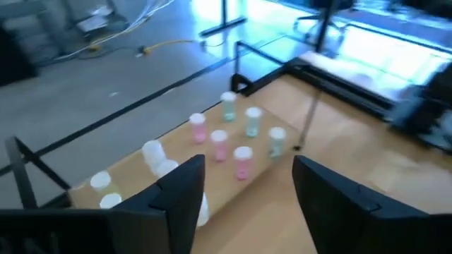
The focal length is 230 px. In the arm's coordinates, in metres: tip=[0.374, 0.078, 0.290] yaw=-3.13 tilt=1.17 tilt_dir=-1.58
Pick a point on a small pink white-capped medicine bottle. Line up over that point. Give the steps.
Small pink white-capped medicine bottle: at (242, 152)
Going straight down, the gripper lands: below the picture
Error right in the picture ≈ 0.020 m
Error up in the picture ≈ 0.173 m
Picture right, in the arm's axes = (cos(yaw), sin(yaw)) = (cos(-3.13), sin(-3.13)) = (-1.000, -0.012)
Picture up, in the arm's axes = (-sin(yaw), cos(yaw)) = (0.012, -1.000)
Move = error right · picture right + error up · picture up = 0.020 · (-1.000, -0.012) + 0.173 · (0.012, -1.000) = (-0.018, -0.173) m
Target = tip + move = (0.374, 0.078) + (-0.018, -0.173) = (0.356, -0.095) m
Distance to move = √((-0.018)² + (-0.173)²) = 0.174 m
Lined up to begin with (within 0.02 m)? 0.174 ≥ 0.02, so no
